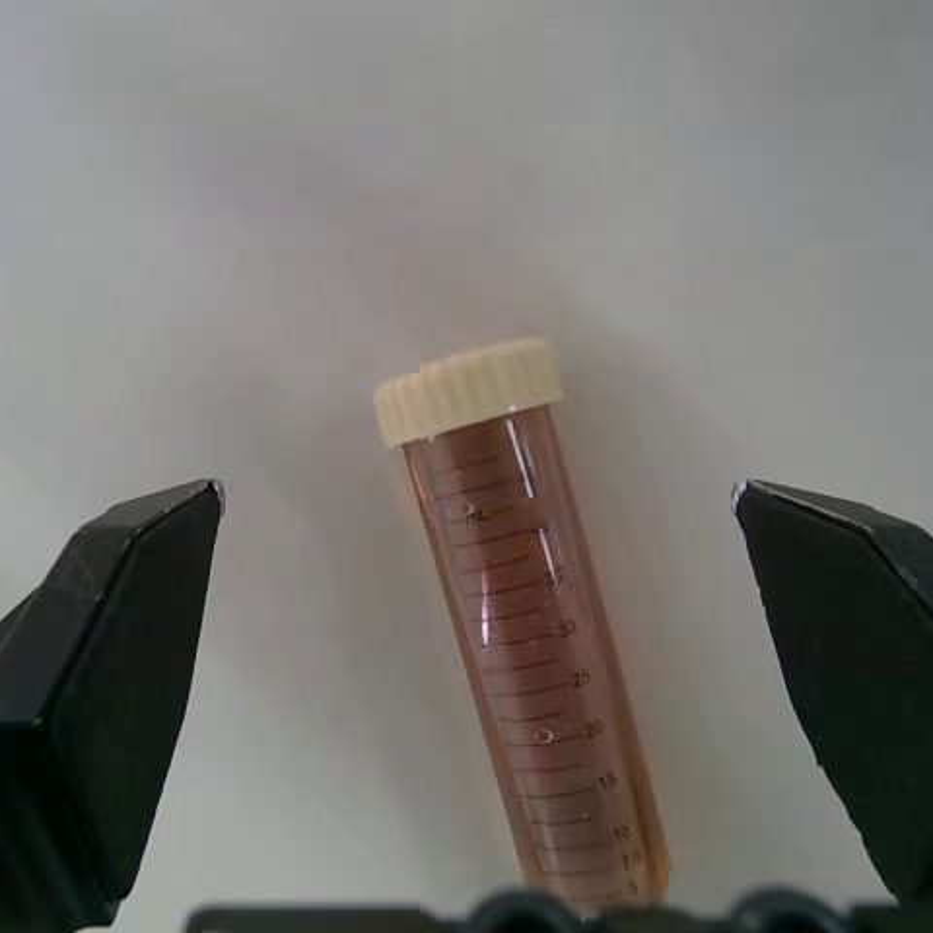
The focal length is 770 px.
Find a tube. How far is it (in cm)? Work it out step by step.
Location: (535, 681)
Edges: (460, 649), (606, 616)
Size in the image = √((606 - 460)² + (649 - 616)²) = 150 px
True size ≈ 2.8 cm
Depth = focal length · true size / size in the image = 770 · 2.8 / 150 = 14.4 cm
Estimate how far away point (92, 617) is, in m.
0.066
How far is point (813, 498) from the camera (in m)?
0.089
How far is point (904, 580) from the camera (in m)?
0.070
